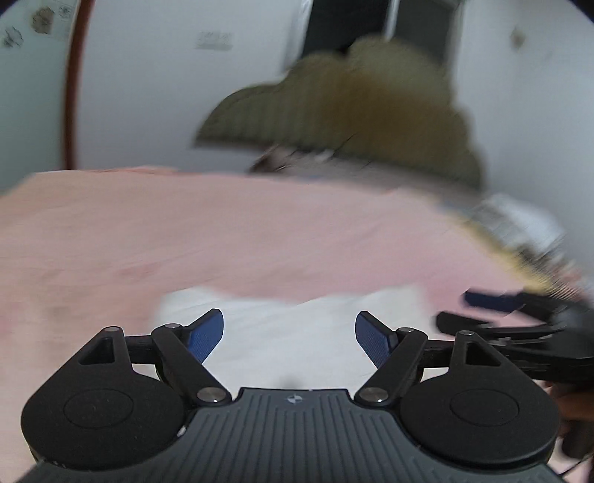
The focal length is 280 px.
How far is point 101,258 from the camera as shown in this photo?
29.5 cm

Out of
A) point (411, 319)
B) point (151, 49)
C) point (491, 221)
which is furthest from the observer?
point (151, 49)

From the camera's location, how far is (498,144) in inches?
57.91

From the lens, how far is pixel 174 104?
44.65 inches

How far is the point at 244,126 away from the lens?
4.124ft

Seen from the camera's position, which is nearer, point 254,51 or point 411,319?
point 411,319

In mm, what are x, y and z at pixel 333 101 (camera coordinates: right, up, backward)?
(187, 757, -1265)

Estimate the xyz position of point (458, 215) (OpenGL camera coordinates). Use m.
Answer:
(0.500, 0.099, -0.739)

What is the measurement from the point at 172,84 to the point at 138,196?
3.280ft

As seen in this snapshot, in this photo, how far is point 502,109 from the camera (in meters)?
1.337

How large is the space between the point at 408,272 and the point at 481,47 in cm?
186.6

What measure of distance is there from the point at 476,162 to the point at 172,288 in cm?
193.4

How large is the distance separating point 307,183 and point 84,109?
131.0 cm

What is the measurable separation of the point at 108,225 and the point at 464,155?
187.4 cm

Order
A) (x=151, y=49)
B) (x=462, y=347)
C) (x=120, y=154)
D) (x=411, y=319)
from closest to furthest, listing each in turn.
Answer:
(x=462, y=347), (x=411, y=319), (x=151, y=49), (x=120, y=154)

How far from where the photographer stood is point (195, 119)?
1204 mm

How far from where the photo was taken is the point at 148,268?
1.016ft

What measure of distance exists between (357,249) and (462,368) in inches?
15.74

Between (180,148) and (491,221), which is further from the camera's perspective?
(180,148)

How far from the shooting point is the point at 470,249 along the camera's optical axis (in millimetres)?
545

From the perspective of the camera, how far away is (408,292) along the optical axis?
377mm

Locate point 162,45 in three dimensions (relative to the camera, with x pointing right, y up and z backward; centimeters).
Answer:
(-67.1, 100.4, -95.3)

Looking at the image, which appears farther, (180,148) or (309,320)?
(180,148)
